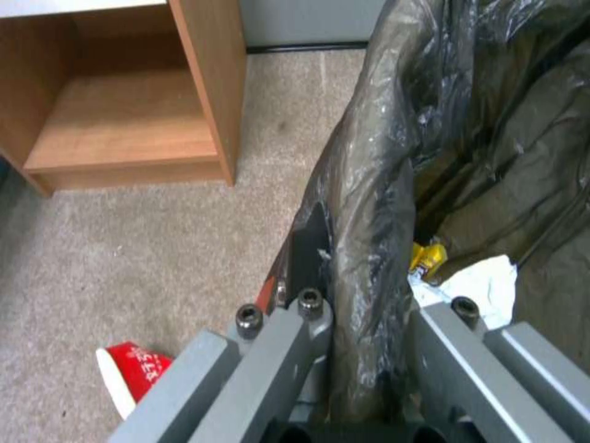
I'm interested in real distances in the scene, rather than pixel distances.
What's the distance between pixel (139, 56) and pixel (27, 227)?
About 13.7 in.
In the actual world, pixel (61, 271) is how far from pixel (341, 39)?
About 27.3 in.
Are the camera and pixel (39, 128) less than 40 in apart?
Yes.
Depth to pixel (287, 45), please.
About 29.1 in.
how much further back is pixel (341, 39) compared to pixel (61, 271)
About 7.3 in.
